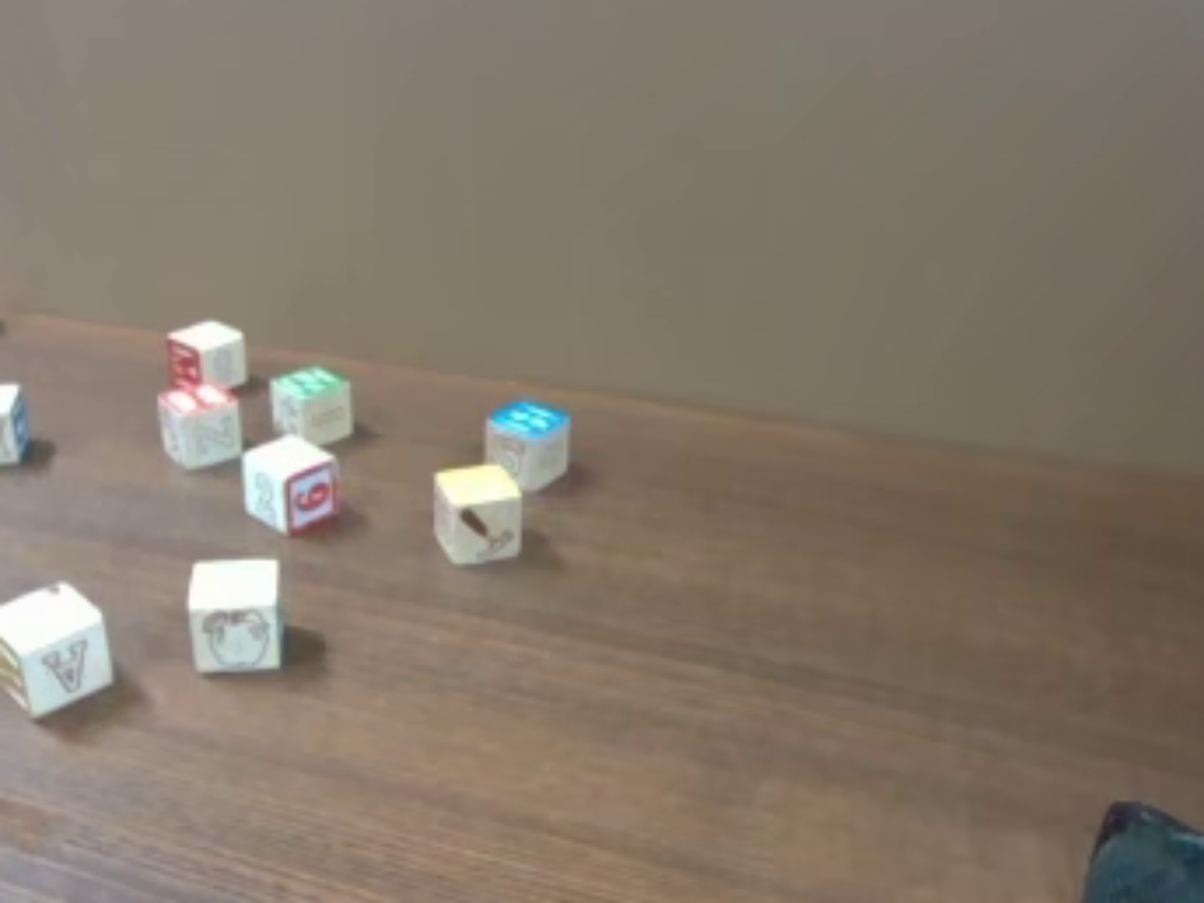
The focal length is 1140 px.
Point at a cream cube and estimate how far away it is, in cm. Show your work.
Position in the image: (47, 624)
Endpoints: (28, 597), (72, 700)
Apparent size = √((72 − 28)² + (700 − 597)²) = 112 px
Actual size ≈ 3.8 cm
Depth = focal length × actual size / apparent size = 1140 × 3.8 / 112 = 38.7 cm
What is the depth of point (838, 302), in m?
0.60
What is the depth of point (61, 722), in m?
0.38
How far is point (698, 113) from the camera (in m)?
0.57
